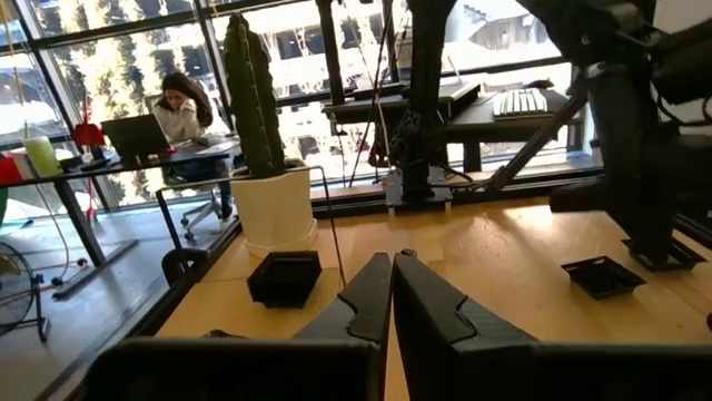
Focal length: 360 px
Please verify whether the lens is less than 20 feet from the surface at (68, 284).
yes
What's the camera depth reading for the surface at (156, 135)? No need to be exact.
7 feet
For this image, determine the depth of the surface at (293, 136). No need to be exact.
11 feet
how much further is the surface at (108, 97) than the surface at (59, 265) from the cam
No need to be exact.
2 feet
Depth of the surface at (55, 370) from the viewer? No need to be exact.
5 feet
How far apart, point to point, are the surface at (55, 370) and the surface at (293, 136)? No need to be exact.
8 feet
